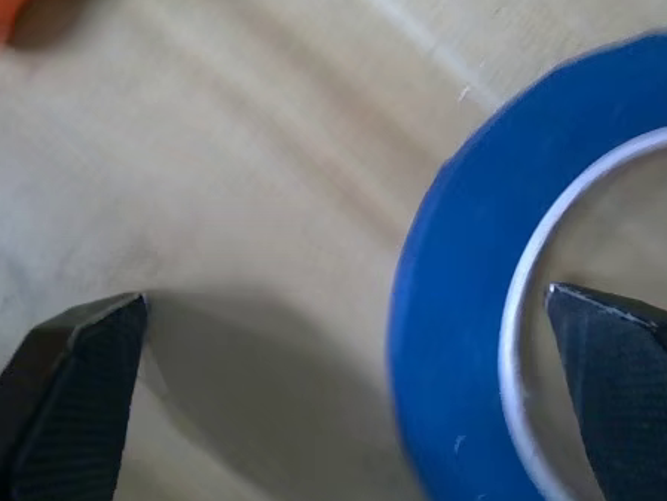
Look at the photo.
Q: Estimate the camera's range to the spot at 5,5. (in millimeters)
A: 92 millimetres
Q: What's the camera depth reading for the spot at 468,48 (millimeters)?
A: 111 millimetres
Q: How far from the camera would you say the spot at 385,284 is (millimeters)?
A: 106 millimetres
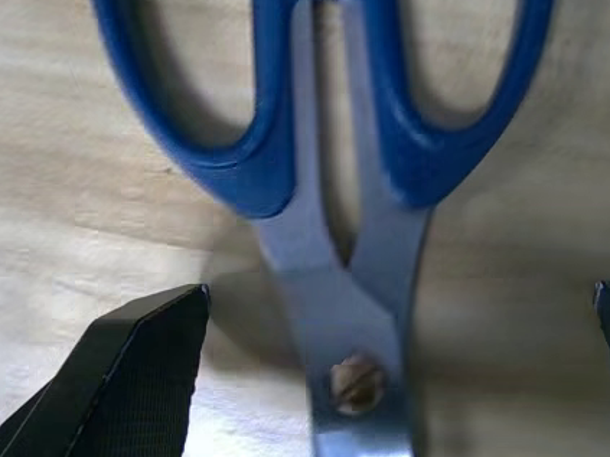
Q: Estimate the camera's range to the spot at 16,313. (in millimeters)
A: 110 millimetres
Q: What's the camera depth reading for the spot at 361,250 (millimeters)?
A: 100 millimetres
Q: How far from the camera would you say the spot at 97,240 is (millimeters)?
A: 109 millimetres
